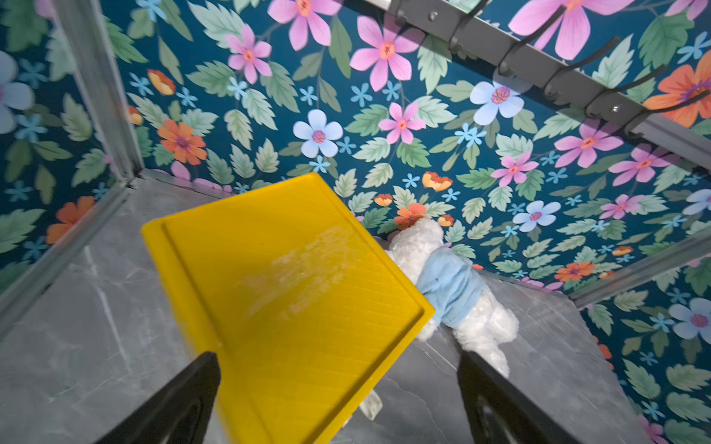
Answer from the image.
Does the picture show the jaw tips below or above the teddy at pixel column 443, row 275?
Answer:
below
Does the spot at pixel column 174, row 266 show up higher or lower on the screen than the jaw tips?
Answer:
higher
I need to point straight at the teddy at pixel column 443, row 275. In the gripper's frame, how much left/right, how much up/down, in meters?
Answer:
0.187 meters right, then 0.203 meters down
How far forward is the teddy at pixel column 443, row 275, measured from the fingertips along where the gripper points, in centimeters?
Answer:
31.2 centimeters
